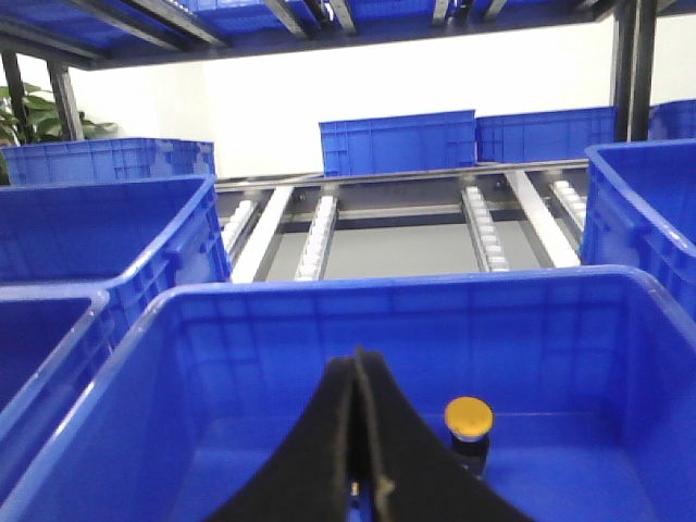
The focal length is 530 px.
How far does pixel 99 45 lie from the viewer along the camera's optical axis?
1945 mm

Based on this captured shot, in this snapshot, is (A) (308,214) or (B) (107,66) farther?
(B) (107,66)

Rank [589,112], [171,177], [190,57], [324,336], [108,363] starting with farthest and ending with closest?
[190,57] → [589,112] → [171,177] → [324,336] → [108,363]

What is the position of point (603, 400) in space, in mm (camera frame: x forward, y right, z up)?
(502, 234, -141)

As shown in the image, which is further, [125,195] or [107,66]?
[107,66]

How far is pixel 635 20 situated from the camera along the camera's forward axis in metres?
1.624

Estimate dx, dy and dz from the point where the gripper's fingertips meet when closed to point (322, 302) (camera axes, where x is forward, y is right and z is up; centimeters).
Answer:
(35.8, -2.7, -1.6)

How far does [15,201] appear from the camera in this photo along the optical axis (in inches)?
32.34

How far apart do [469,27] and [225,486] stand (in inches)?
66.55

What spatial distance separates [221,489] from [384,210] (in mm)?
718

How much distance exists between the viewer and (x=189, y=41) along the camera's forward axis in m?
1.941

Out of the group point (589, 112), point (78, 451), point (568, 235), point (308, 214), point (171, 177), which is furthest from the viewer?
point (589, 112)

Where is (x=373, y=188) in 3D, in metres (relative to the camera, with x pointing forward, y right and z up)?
(1.094, 0.044, 0.125)

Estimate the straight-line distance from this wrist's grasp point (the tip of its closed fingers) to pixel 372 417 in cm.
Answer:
3.1

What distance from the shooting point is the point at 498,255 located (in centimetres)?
80.6

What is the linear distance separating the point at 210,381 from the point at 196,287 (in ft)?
0.335

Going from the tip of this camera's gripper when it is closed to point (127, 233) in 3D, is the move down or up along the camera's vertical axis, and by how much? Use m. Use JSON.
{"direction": "up", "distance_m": 0.057}

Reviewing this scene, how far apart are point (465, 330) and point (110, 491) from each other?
30.5 cm

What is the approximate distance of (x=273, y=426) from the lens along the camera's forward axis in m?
0.536

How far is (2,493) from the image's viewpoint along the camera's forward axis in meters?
0.350

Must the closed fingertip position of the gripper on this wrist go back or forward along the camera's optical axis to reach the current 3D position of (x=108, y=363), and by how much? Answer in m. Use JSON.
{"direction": "forward", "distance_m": 0.287}

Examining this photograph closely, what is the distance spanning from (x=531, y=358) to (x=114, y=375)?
0.350 metres

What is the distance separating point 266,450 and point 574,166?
2.659ft

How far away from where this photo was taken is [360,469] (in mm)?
97

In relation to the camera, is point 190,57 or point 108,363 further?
point 190,57

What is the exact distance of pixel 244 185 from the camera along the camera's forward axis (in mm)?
1147

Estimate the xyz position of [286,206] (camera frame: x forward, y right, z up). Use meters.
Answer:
(1.050, -0.129, 0.086)
